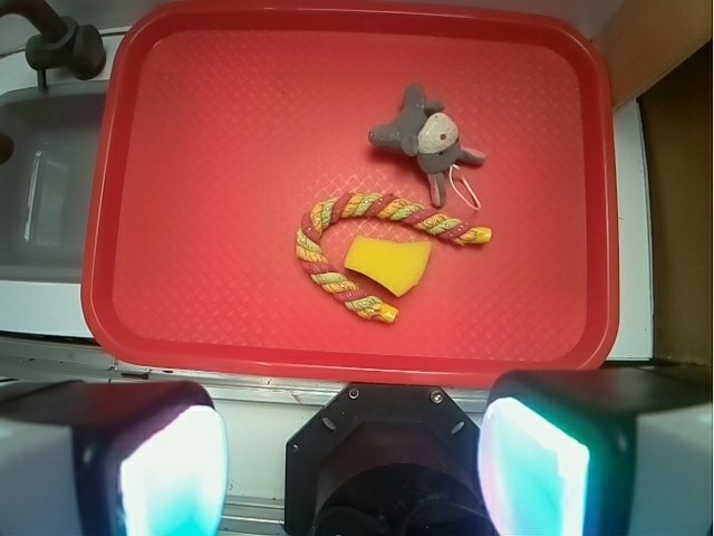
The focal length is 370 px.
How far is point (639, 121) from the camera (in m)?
0.302
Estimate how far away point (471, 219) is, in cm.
29.1
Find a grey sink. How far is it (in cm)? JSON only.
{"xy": [45, 190], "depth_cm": 31.5}
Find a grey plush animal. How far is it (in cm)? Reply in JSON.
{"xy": [428, 140], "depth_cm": 27.0}
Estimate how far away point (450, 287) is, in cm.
28.8
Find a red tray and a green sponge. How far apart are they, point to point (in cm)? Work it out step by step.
Red tray: pixel (222, 168), depth ≈ 30.0 cm
Green sponge: pixel (386, 264), depth ≈ 28.2 cm
Offset in the image plane ≈ 15.4 cm
Depth offset = 30.0 − 28.2 = 1.8 cm
Straight-line distance = √(offset in the image plane² + depth offset²) = √(15.4² + 1.8²) = 15.5 cm
